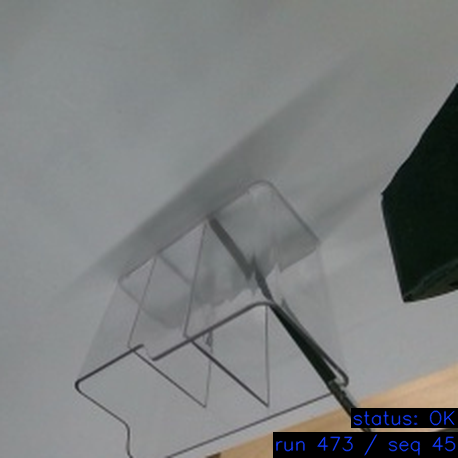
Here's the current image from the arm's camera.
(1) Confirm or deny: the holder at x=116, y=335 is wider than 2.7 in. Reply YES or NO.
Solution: YES
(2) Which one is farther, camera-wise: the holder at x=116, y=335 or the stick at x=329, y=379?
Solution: the holder
